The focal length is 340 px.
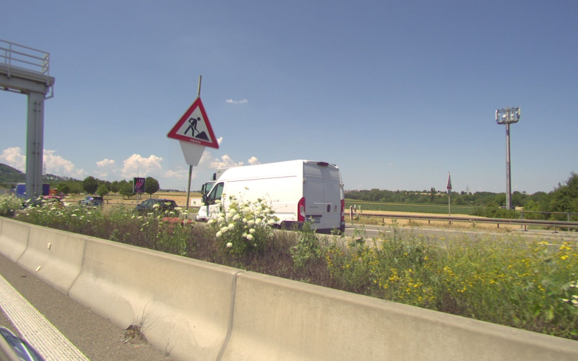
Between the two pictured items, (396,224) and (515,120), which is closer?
(396,224)

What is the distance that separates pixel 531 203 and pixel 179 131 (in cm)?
8596

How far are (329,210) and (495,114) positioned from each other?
84505mm

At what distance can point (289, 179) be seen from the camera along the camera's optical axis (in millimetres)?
8925

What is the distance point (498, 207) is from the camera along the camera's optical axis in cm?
7316

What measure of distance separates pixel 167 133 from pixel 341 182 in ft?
13.1

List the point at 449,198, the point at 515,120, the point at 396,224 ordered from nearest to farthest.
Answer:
the point at 396,224 → the point at 449,198 → the point at 515,120

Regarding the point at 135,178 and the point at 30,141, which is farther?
the point at 135,178

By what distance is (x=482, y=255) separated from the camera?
9.63 meters

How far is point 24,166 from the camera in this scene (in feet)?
47.2

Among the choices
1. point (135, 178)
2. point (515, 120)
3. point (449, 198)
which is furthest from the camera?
point (515, 120)

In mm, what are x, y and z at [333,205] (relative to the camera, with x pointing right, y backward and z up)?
(1049, -7795, -577)

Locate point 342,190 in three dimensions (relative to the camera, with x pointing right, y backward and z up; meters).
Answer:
(1.28, -7.95, -0.23)

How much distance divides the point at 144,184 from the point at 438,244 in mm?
55022

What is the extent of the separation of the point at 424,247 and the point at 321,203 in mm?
5204

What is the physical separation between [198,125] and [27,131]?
11.5 meters

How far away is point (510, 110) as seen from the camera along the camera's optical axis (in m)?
75.8

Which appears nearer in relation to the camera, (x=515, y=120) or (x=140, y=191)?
(x=140, y=191)

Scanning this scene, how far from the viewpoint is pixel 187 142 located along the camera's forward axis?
281 inches

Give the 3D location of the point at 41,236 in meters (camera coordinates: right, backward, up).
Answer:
(-4.94, -6.79, -1.10)

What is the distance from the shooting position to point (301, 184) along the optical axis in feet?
28.2

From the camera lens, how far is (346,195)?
807 cm

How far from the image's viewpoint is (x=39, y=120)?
14522mm
